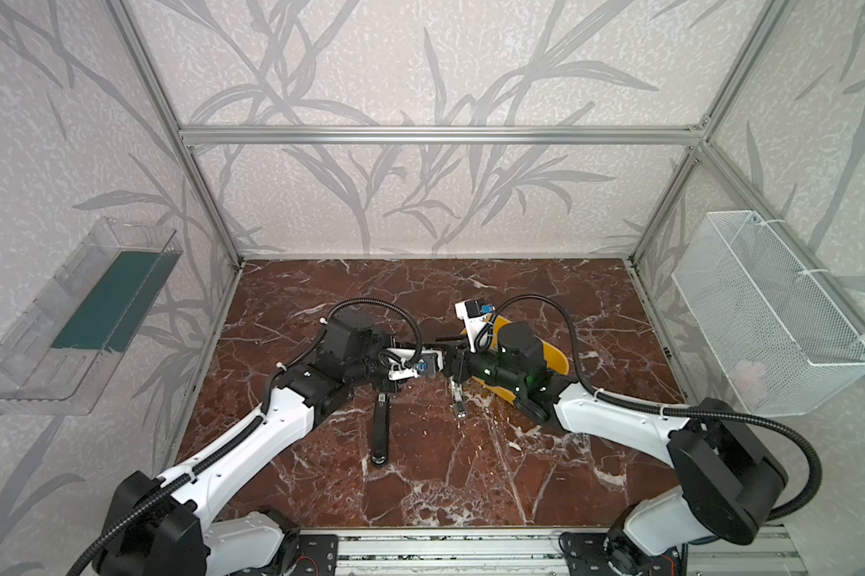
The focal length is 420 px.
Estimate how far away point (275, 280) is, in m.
1.187
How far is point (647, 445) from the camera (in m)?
0.518
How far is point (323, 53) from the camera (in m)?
0.849
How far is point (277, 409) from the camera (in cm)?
53.4
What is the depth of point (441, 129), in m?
0.973
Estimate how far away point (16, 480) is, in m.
0.602
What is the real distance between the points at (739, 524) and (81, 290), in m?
0.972
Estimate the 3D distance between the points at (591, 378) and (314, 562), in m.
0.699
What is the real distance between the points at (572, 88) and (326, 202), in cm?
65.4
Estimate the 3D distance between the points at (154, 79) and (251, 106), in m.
0.182
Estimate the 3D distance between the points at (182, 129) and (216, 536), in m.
0.843
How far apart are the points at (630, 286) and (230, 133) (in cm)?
110.3
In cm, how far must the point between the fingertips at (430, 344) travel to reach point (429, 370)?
17.0
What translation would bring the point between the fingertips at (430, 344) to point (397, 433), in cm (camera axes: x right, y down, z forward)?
-6.9, 20.2, 8.0
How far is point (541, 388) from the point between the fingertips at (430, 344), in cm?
23.7
